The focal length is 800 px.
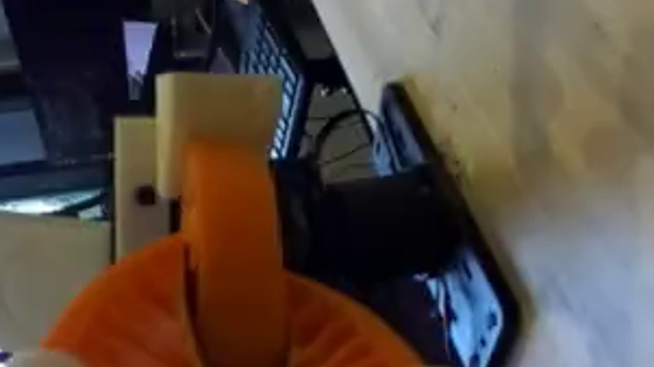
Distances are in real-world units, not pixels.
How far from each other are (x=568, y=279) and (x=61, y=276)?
21.5 cm

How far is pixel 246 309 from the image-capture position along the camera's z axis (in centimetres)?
17.0

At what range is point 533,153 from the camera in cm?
37.5

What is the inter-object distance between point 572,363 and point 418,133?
0.187m

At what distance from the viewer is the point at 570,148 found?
34.4 centimetres

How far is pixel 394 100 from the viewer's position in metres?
0.526

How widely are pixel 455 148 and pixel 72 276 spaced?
24.2 cm

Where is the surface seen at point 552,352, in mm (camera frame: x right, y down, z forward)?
(104, 79, 377)

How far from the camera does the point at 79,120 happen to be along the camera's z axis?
2.082m

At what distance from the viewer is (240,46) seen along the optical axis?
96.7 centimetres

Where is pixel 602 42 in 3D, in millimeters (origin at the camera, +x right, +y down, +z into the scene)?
(101, -52, 314)

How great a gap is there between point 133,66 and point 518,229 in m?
1.681

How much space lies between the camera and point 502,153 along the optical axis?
15.92 inches

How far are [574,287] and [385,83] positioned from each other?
254 mm

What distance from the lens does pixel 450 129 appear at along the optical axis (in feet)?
1.527

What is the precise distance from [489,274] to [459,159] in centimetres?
7.1

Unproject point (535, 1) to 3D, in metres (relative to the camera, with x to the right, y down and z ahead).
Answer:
(0.087, -0.077, 0.358)

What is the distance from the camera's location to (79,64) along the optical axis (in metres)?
1.953
